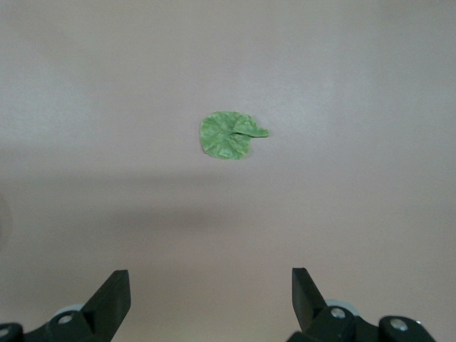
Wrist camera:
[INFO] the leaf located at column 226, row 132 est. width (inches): 5.4
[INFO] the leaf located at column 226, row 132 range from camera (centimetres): 59.8
